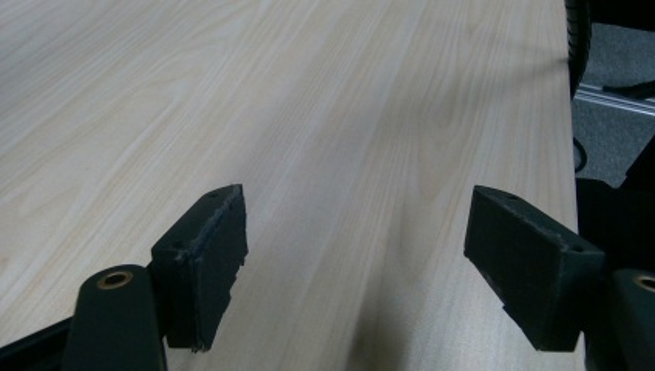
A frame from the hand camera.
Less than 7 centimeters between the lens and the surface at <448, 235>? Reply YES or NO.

NO

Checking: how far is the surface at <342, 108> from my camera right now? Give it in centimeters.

20.1 centimeters

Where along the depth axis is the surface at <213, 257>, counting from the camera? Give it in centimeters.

7.5 centimeters

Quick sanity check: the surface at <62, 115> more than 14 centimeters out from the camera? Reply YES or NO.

YES

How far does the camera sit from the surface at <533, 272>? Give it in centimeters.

7.4 centimeters

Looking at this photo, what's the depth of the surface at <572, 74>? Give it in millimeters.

227 millimeters

